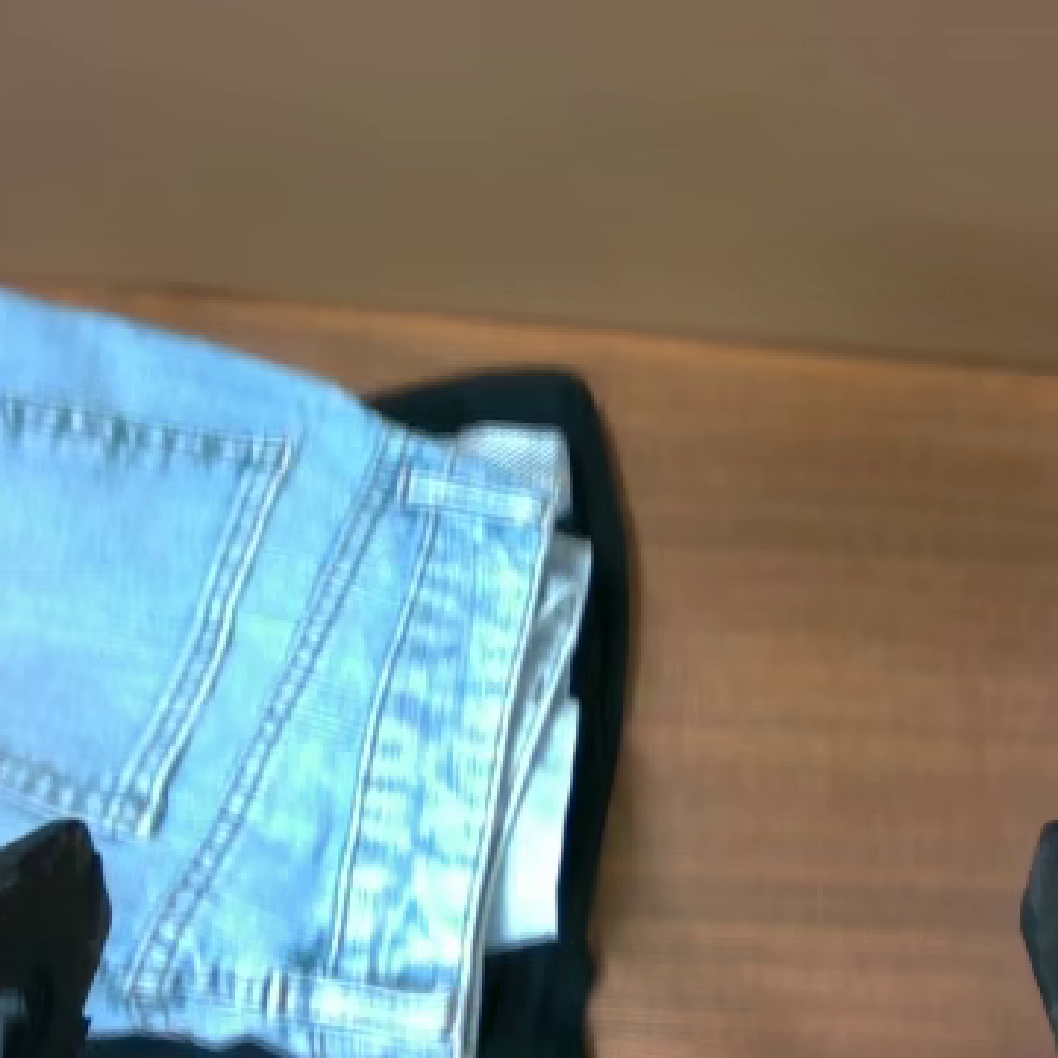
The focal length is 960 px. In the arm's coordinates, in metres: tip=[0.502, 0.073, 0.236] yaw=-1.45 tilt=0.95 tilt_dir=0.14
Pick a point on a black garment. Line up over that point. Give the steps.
Black garment: at (542, 980)
Where the gripper would land: (587, 990)
Gap right in the image ≈ -0.013 m
Gap up in the image ≈ 0.002 m
Image right, in the arm's axes = (cos(yaw), sin(yaw)) = (cos(-1.45), sin(-1.45)) = (0.121, -0.993)
Image up, in the arm's axes = (-sin(yaw), cos(yaw)) = (0.993, 0.121)
Move = gap right · image right + gap up · image up = -0.013 · (0.121, -0.993) + 0.002 · (0.993, 0.121) = (0.000, 0.013) m
Target = tip + move = (0.502, 0.073) + (0.000, 0.013) = (0.502, 0.086) m
Distance to move = √(0.000² + 0.013²) = 0.013 m
Already lined up (within 0.02 m)? 0.013 < 0.02, so yes
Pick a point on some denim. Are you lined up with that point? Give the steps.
Denim: at (163, 603)
Where the gripper would land: (587, 990)
Gap right in the image ≈ -0.132 m
Gap up in the image ≈ 0.107 m
Image right, in the arm's axes = (cos(yaw), sin(yaw)) = (cos(-1.45), sin(-1.45)) = (0.121, -0.993)
Image up, in the arm's axes = (-sin(yaw), cos(yaw)) = (0.993, 0.121)
Move = gap right · image right + gap up · image up = -0.132 · (0.121, -0.993) + 0.107 · (0.993, 0.121) = (0.090, 0.144) m
Target = tip + move = (0.502, 0.073) + (0.090, 0.144) = (0.592, 0.217) m
Distance to move = √(0.090² + 0.144²) = 0.170 m
Lined up (within 0.02 m)? 0.170 ≥ 0.02, so no
